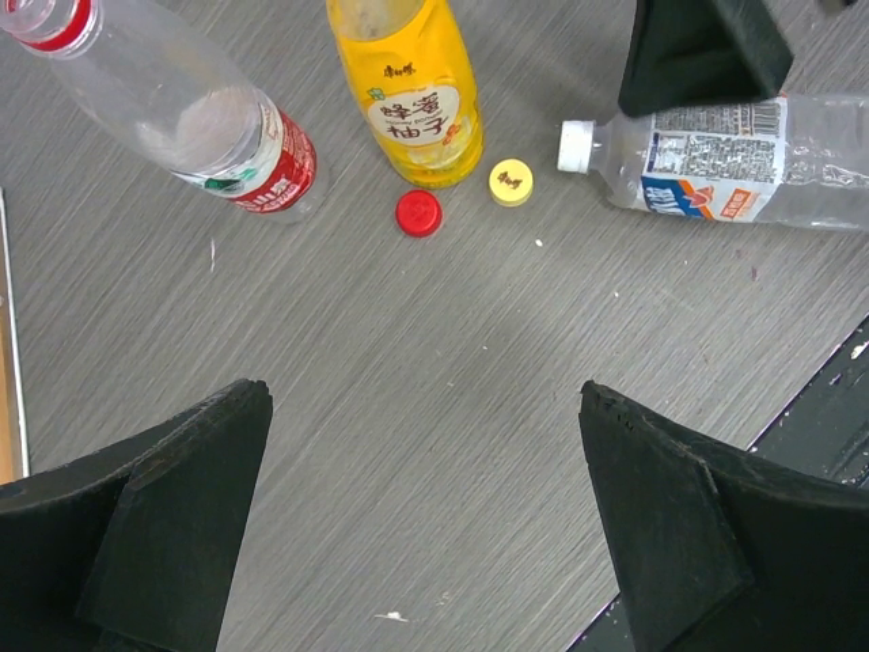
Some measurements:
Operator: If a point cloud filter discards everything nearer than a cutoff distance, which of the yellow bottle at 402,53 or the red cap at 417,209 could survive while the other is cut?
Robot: the red cap
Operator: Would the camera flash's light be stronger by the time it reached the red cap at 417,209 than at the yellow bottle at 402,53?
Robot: no
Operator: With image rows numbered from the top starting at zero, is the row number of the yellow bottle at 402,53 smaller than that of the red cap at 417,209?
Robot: yes
